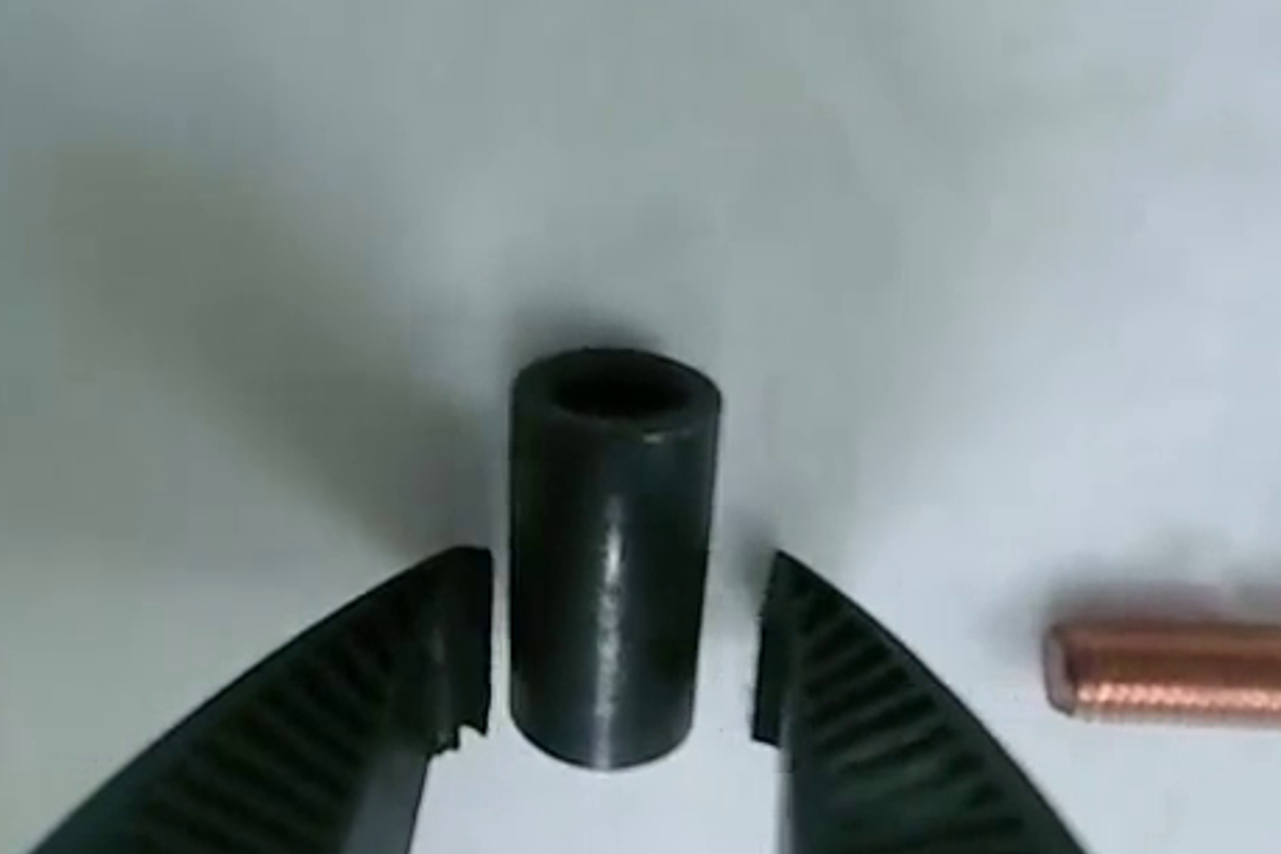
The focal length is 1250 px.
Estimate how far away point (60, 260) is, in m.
0.112
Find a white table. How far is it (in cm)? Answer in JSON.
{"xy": [71, 85], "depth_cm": 10.5}
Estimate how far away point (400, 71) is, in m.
0.104
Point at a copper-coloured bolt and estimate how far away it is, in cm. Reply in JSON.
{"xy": [1229, 671], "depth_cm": 12.1}
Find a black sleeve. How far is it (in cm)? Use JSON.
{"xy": [618, 531], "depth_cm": 11.0}
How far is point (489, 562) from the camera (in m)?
0.126
